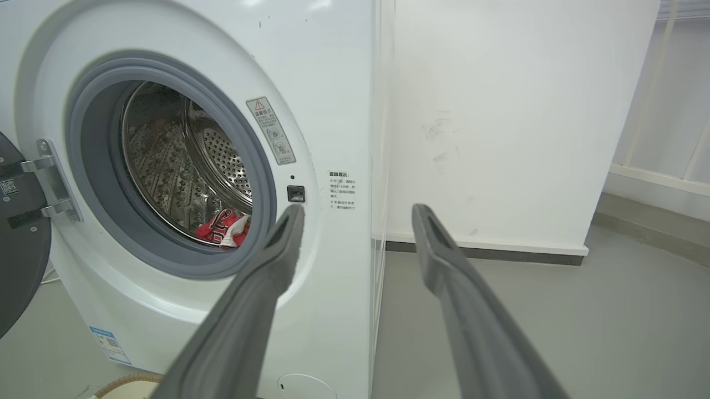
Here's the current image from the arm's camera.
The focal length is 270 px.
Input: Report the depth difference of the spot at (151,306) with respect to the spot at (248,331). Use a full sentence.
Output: The difference in camera distance, the spot at (151,306) minus the spot at (248,331), is 41.6 centimetres.
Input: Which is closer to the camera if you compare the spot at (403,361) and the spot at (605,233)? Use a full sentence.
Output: The nearer to the camera, of the spot at (403,361) and the spot at (605,233), is the spot at (403,361).
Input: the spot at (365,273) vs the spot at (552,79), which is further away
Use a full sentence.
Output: As for the spot at (365,273) and the spot at (552,79), the farther away is the spot at (552,79).
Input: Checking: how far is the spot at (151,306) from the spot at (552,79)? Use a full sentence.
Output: The distance from the spot at (151,306) to the spot at (552,79) is 108.7 centimetres.
